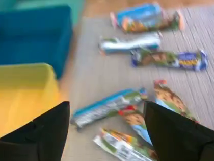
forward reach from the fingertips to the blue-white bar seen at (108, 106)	0.142 metres
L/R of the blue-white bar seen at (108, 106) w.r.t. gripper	right
